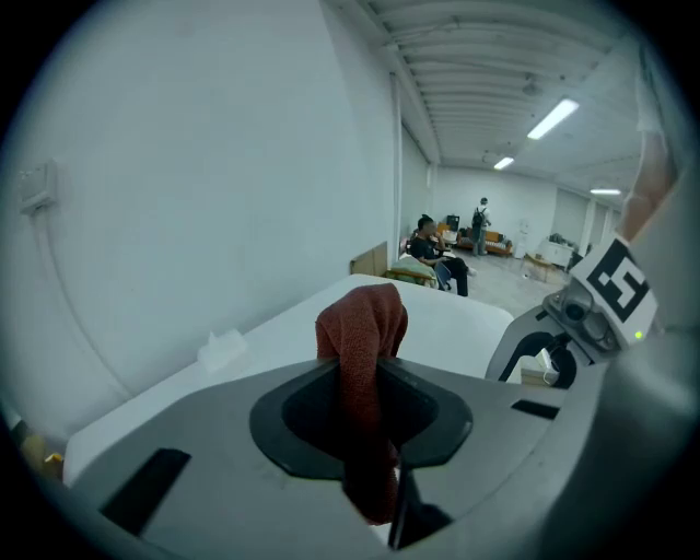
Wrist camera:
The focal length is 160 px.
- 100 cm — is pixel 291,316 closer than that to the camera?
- Yes.
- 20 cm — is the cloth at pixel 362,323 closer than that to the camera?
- Yes.
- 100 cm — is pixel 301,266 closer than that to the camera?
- Yes.
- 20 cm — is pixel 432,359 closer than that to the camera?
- No.
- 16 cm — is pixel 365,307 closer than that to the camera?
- Yes.
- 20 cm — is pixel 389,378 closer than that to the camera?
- Yes.
